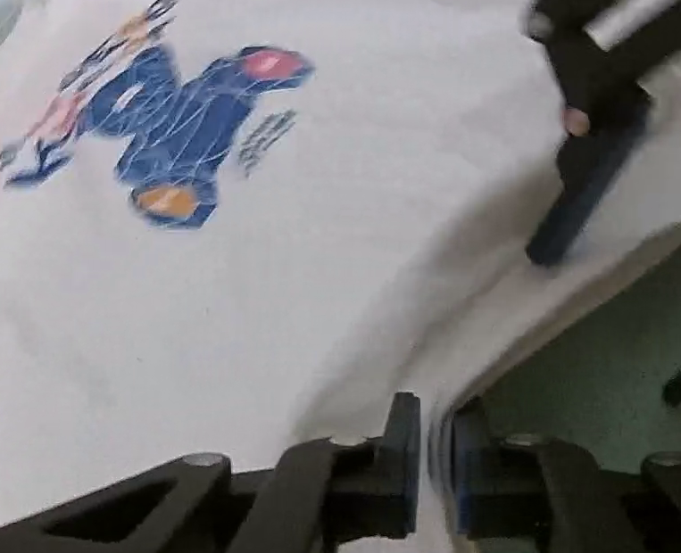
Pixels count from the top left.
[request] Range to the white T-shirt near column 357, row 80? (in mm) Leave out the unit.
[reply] 293
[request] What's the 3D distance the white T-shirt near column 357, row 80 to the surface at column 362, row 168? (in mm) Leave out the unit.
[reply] 53
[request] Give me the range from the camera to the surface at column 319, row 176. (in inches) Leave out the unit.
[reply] 10.7
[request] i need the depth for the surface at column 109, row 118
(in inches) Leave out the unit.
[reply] 13.6
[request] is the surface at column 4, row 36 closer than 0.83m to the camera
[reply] Yes.
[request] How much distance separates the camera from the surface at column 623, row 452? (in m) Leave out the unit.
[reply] 0.187
